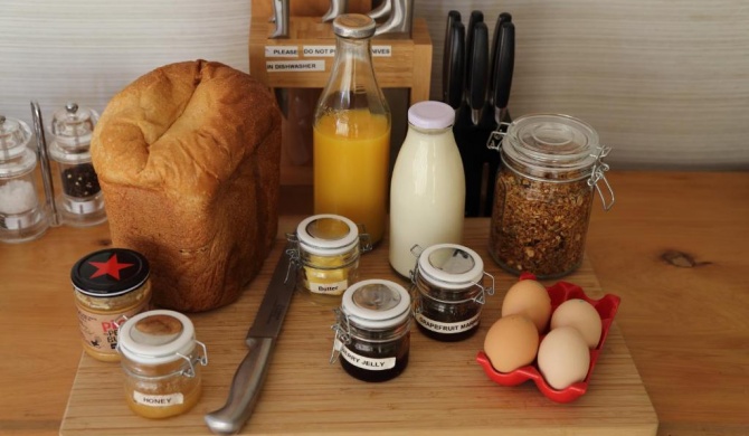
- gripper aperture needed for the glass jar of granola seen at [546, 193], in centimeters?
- About 10.9 cm, judging by the image.
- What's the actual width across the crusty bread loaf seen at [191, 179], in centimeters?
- Probably around 15.7 cm.
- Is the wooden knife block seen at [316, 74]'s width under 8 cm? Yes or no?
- no
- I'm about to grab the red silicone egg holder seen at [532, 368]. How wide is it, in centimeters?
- I'd put it at 10.2 cm.
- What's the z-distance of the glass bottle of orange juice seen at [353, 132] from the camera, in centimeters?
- That's 125.7 cm.
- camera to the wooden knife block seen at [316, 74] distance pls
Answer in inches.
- It's about 51.5 in away.
